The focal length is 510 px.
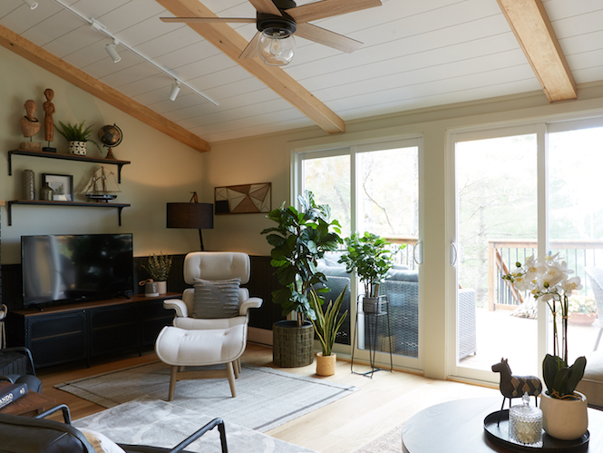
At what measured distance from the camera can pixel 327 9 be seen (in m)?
2.33

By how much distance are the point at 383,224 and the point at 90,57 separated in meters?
2.93

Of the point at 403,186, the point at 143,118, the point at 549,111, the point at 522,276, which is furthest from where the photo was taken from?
the point at 143,118

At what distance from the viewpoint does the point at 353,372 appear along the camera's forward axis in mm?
4330

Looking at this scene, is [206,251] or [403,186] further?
[206,251]

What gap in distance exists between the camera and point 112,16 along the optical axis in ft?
12.6

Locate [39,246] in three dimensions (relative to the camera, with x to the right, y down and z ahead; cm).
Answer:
(-226, 18, 460)

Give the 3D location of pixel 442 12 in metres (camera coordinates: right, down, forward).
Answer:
(0.84, -1.27, 2.98)

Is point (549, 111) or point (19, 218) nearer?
point (549, 111)

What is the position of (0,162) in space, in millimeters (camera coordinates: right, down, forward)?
(-2569, -549, 4600)

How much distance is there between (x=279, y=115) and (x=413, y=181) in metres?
1.49

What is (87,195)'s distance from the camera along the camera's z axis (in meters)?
5.06

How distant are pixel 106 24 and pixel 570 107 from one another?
341cm

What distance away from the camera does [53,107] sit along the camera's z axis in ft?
15.8

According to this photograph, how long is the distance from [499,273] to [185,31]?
2962 mm

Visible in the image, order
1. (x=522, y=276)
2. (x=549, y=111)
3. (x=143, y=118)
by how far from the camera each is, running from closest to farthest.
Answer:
(x=522, y=276)
(x=549, y=111)
(x=143, y=118)

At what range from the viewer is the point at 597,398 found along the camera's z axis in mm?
2361

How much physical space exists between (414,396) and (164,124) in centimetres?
385

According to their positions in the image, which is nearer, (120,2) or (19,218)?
(120,2)

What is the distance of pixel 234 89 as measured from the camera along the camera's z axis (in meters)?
4.61

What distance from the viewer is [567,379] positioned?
1677mm

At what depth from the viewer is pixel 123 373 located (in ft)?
14.5

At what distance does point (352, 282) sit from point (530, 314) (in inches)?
63.6
